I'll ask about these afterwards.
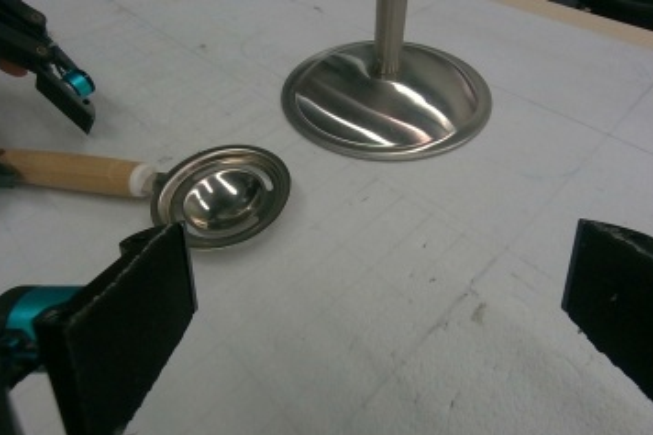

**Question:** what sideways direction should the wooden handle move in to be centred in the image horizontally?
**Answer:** Right

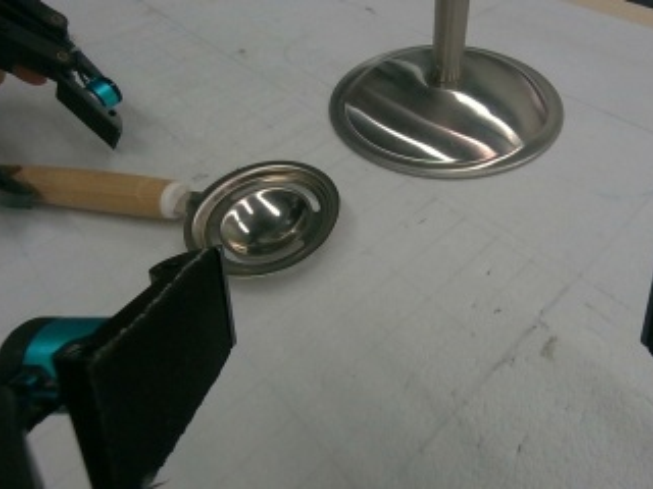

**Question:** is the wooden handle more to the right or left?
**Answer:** Left

